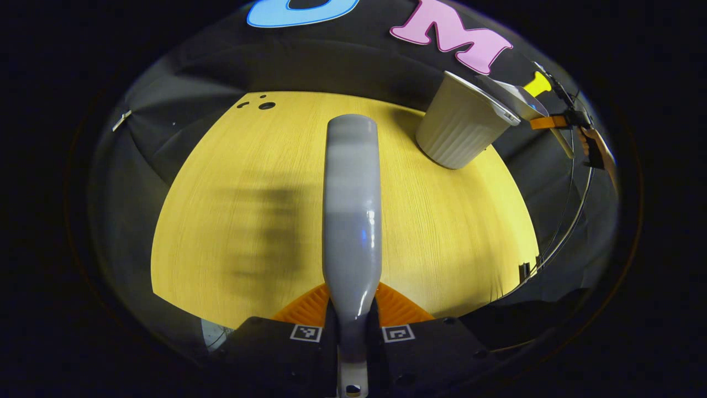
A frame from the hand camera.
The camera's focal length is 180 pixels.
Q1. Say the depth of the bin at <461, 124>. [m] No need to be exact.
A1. 0.29 m

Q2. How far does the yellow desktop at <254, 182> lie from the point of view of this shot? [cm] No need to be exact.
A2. 29 cm

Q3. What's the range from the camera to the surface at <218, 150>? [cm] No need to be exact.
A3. 31 cm

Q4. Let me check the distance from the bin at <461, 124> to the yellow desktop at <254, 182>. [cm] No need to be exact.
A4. 44 cm

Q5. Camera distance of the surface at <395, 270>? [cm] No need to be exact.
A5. 26 cm

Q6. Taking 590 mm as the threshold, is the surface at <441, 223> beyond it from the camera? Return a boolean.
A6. False

